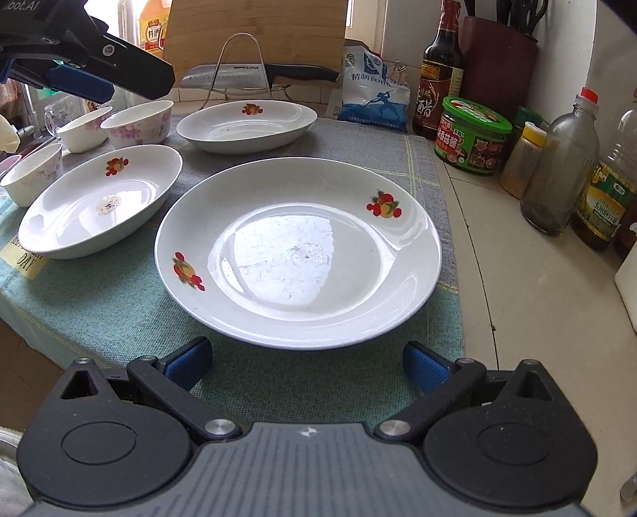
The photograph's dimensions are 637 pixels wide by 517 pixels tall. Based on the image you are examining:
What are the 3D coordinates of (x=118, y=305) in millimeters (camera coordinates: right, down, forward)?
(-127, 22, 169)

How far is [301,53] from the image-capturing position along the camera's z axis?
15.86 inches

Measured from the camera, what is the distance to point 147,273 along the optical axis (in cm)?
19.0

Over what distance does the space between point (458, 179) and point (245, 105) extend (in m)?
0.32

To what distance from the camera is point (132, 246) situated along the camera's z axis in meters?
0.21

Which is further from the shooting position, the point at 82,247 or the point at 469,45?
the point at 469,45

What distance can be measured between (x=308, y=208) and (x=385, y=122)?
26.7 centimetres

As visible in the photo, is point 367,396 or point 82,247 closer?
point 367,396

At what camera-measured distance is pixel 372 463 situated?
1.79 inches

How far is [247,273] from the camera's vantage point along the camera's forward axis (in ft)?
0.61

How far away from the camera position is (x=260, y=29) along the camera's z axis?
1.265ft

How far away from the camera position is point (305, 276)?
0.605ft

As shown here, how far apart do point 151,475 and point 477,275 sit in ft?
0.76

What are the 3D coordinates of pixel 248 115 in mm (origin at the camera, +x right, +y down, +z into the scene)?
(-90, -238, 397)

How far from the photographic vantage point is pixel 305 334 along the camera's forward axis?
14.6 centimetres

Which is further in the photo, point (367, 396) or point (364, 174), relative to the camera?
point (364, 174)

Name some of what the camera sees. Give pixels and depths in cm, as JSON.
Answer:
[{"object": "cloth-covered worktop", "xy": [120, 310], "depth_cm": 16.7}]

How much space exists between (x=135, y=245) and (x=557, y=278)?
1.229 feet
